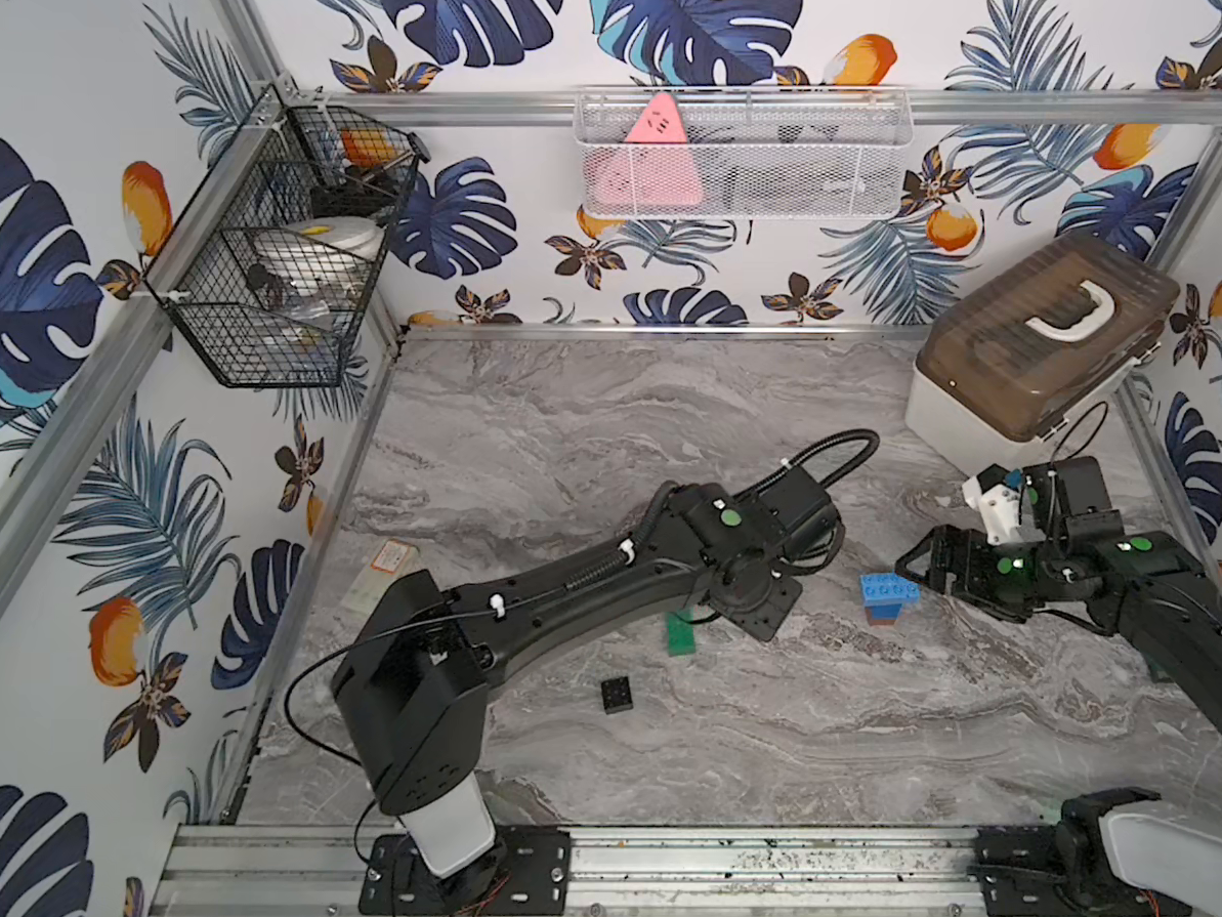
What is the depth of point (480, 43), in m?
0.909
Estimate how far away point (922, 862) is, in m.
0.772
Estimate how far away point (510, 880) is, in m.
0.747
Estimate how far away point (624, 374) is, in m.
1.194
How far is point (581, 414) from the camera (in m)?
1.140
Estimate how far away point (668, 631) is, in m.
0.907
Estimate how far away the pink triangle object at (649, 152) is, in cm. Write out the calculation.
Opposite edges: (649, 99), (649, 206)
True size ≈ 12.2 cm
Size in the image = 206 - 99 = 107 px
Focal length ≈ 760 px
Distance = focal length × true size / size in the image = 760 × 12.2 / 107 = 86.7 cm
